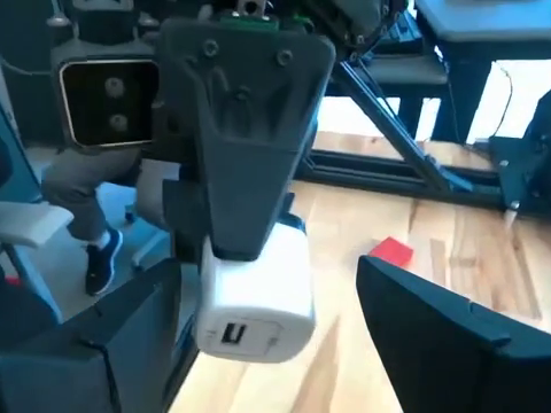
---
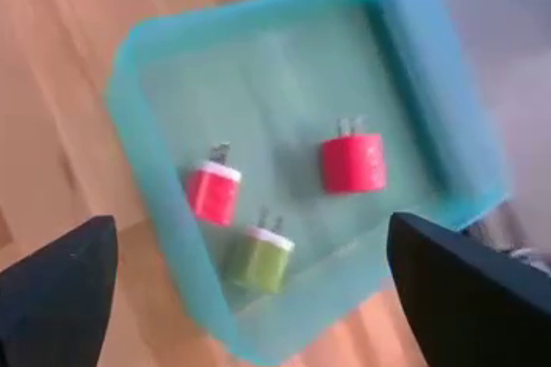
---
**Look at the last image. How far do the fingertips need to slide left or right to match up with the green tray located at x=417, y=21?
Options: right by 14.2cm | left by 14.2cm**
right by 14.2cm

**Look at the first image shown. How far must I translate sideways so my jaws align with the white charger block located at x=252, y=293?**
left by 0.8cm

